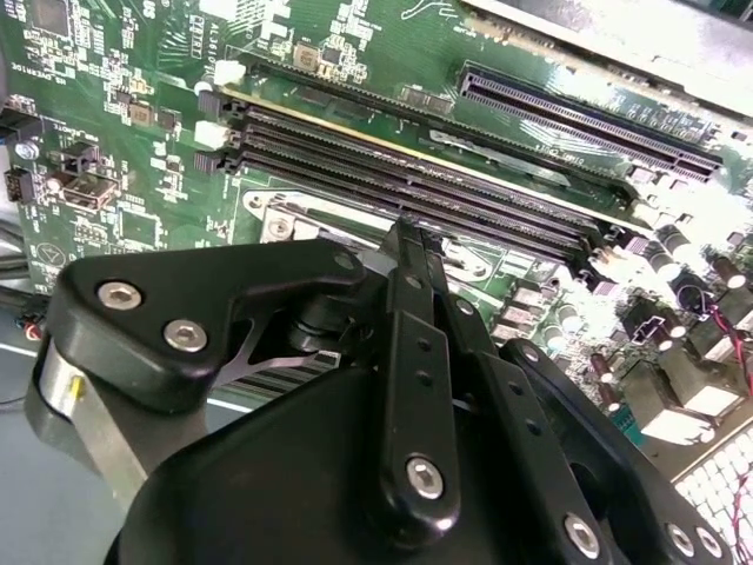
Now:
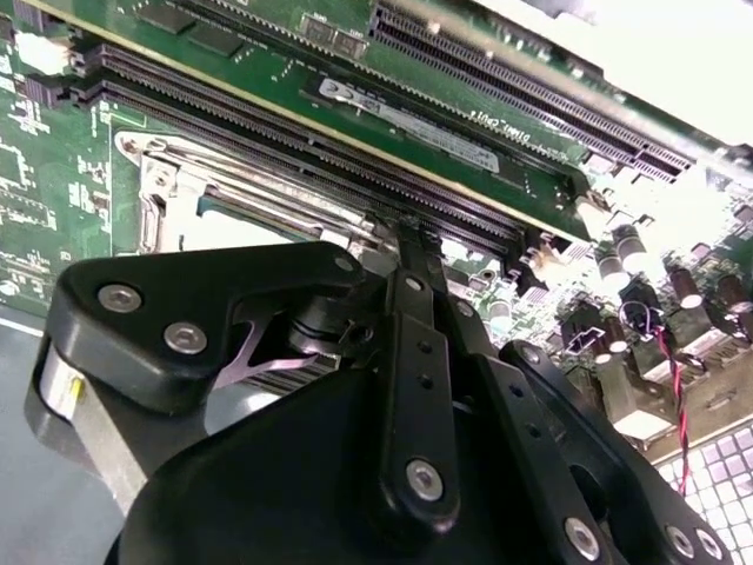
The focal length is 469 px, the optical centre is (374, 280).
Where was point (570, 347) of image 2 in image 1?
[634, 338]
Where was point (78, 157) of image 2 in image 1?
[207, 217]
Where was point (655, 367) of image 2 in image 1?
[714, 347]
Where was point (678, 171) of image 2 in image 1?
[709, 171]
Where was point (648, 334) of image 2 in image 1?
[705, 314]
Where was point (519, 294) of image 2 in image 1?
[590, 291]
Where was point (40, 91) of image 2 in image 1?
[205, 162]
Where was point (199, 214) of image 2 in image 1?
hidden
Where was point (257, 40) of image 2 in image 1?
[373, 108]
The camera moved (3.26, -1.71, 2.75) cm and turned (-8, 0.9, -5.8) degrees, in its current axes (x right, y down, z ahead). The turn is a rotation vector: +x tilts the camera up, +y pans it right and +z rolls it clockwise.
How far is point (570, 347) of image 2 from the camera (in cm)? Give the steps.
In image 1: (634, 338)
Lens distortion: small
With the camera's turn undone = (634, 338) rotated by (8, -0.9, 5.8) degrees = (618, 297)
Shift in y = 297 - 347 = -50 px
Pixels from centre = 297 - 280 = 17 px
Depth = (focal length * move down - pixels from centre * move ahead) / shift = (469 * (-1.71) - 17 * 2.75) / (-50) = (-801.99 - 46.75) / (-50) = -848.74 / (-50) = 17.0 cm
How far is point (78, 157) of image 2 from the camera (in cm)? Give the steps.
In image 1: (207, 217)
Lens distortion: small
With the camera's turn undone = (207, 217) rotated by (8, -0.9, 5.8) degrees = (204, 130)
Shift in x = 204 - 78 = 126 px
Pixels from centre = 204 - 374 = -170 px
Depth = (focal length * move right - pixels from centre * move ahead) / shift = (469 * 3.26 - (-170) * 2.75) / 126 = (1528.94 - (-467.5)) / 126 = 1996.44 / 126 = 15.8 cm
